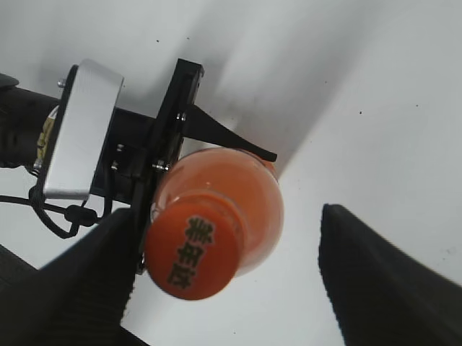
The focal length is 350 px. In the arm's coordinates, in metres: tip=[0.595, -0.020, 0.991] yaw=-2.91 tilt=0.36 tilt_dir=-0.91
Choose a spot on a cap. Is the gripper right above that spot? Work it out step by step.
Cap: at (193, 247)
Spot straight below the gripper: (229, 234)
Offset right in the picture ≈ -0.007 m
Offset up in the picture ≈ 0.003 m
Picture right, in the arm's axes = (cos(yaw), sin(yaw)) = (cos(-2.91), sin(-2.91)) = (-0.973, -0.230)
Picture up, in the arm's axes = (-sin(yaw), cos(yaw)) = (0.230, -0.973)
Move = offset right × picture right + offset up × picture up = -0.007 × (-0.973, -0.230) + 0.003 × (0.230, -0.973) = (0.008, -0.001) m
New position = tip + move = (0.595, -0.020) + (0.008, -0.001) = (0.603, -0.021) m
Length of the move = √(0.008² + (-0.001)²) = 0.008 m
Lined up (within 0.02 m)? 0.008 < 0.02, so yes
